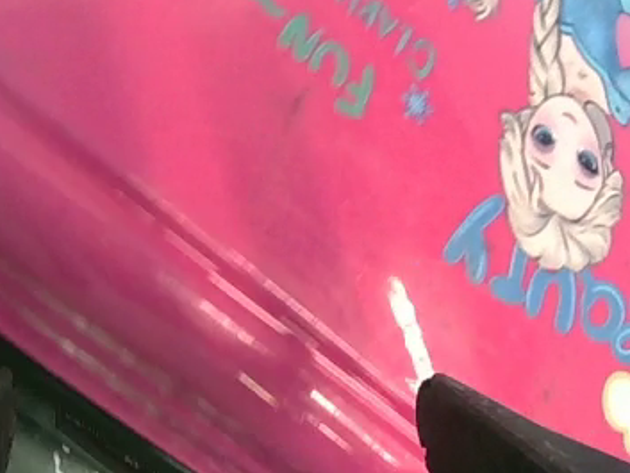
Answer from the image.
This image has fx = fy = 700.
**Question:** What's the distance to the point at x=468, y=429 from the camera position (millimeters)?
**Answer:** 121

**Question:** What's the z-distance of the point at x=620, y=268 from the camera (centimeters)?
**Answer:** 23.8

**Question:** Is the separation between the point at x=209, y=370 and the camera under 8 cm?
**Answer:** nope

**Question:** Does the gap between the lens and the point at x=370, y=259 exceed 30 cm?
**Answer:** nope

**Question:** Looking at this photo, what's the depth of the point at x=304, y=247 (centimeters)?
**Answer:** 17.5

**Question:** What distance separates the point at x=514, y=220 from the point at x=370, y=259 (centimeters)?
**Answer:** 5.4

